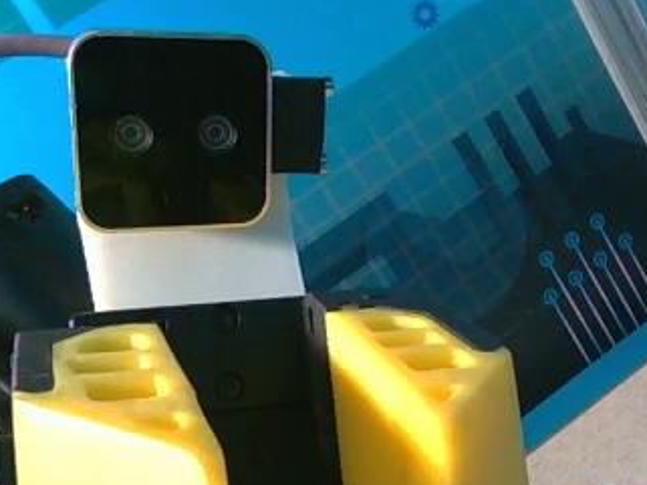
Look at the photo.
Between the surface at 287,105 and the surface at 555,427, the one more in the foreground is the surface at 287,105.
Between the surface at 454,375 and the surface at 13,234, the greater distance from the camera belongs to the surface at 13,234.
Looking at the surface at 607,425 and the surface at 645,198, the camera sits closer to the surface at 607,425.
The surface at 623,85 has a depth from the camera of 86.4 centimetres.
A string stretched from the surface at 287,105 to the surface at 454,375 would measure 8.3 centimetres.
